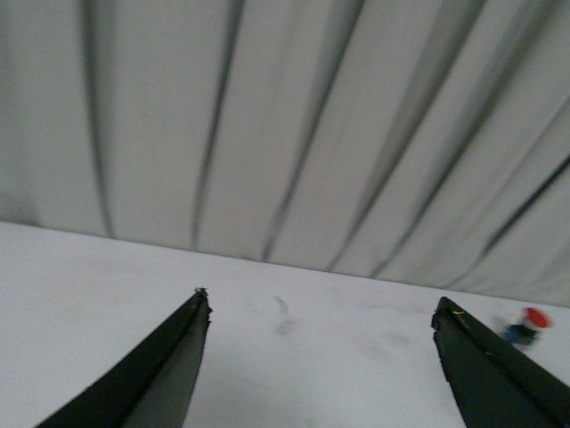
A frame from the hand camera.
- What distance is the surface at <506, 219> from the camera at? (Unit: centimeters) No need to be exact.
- 54 cm
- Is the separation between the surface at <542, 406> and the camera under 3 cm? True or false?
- false
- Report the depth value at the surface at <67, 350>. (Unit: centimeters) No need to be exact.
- 39 cm
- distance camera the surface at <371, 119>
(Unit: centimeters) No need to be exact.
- 42 cm
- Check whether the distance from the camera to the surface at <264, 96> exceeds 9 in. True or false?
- true
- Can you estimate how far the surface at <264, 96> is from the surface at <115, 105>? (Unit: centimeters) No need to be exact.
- 17 cm
